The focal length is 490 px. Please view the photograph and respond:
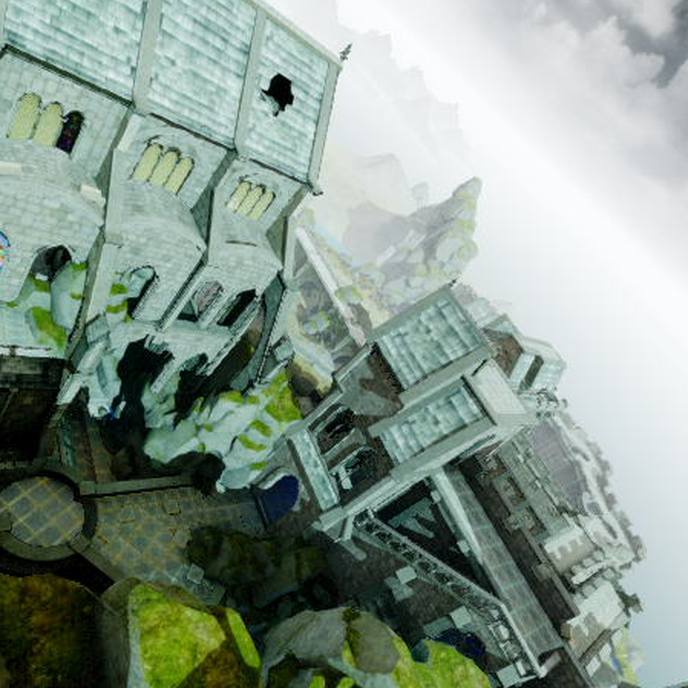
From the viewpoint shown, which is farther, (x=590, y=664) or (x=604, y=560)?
(x=604, y=560)

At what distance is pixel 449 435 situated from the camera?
30513mm

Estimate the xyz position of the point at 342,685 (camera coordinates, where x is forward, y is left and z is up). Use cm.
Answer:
(1746, 10, -1219)

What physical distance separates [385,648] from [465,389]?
16.3 metres

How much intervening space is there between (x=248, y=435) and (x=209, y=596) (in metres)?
10.5

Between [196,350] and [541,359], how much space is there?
34.6 m

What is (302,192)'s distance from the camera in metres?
31.3

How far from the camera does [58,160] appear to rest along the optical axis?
73.9ft

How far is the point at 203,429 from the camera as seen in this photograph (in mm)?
33156

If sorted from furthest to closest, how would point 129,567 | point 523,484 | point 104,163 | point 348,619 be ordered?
1. point 523,484
2. point 129,567
3. point 104,163
4. point 348,619

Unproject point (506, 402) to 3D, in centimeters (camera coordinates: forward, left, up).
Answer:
(3280, -1040, -381)

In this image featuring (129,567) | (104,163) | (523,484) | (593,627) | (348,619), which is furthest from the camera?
(523,484)

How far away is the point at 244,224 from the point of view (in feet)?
101

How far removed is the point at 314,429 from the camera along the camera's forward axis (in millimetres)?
35968

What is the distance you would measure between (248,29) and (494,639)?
35262 mm

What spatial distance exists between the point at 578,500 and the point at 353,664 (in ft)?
206

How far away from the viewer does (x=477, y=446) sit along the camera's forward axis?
34.1 metres

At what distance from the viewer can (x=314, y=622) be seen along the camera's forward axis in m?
20.9

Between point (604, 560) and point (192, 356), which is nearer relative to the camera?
point (192, 356)

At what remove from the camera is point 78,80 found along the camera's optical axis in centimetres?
2052

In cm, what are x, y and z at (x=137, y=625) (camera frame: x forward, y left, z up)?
(1109, 487, -662)

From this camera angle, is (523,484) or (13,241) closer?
(13,241)

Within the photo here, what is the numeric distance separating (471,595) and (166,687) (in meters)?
22.1
